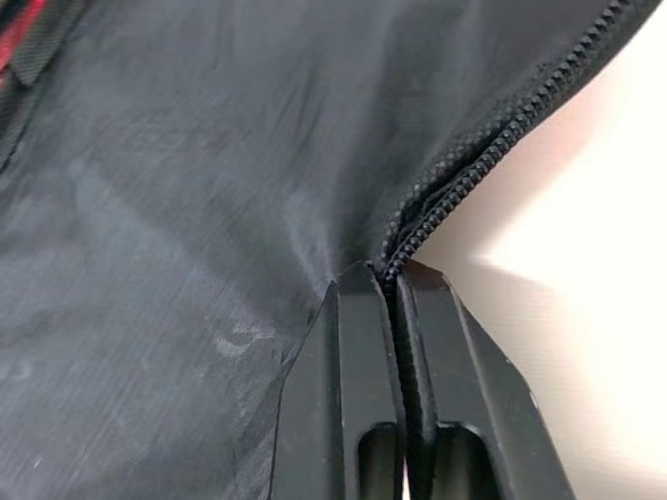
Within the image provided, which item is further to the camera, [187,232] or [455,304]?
[187,232]

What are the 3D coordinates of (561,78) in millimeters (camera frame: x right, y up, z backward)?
(34, 25, -76)

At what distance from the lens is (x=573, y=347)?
9.3cm

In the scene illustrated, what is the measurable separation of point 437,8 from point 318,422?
0.276 ft

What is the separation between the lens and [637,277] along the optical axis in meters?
0.093

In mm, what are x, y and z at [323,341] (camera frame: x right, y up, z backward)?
(-1, -12, -71)

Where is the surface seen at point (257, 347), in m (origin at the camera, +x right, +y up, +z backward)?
(-0.015, -0.019, -0.104)

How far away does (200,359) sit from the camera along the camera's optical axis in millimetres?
106

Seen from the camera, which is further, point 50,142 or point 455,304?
point 50,142

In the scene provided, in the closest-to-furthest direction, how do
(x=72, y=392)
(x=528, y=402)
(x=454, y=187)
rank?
1. (x=528, y=402)
2. (x=454, y=187)
3. (x=72, y=392)

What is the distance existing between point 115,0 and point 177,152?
0.057 metres

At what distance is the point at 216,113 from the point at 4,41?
76 mm

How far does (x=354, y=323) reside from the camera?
0.072 m

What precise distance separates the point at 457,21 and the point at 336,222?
46 millimetres

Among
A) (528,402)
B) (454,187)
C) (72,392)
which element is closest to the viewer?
(528,402)

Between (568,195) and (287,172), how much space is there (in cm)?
5.5

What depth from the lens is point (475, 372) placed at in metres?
0.066

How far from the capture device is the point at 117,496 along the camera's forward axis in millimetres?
103

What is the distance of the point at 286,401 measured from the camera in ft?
0.211

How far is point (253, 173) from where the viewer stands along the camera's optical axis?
0.111 meters

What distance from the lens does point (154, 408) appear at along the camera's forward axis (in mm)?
103

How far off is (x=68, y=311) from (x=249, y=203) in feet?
0.161
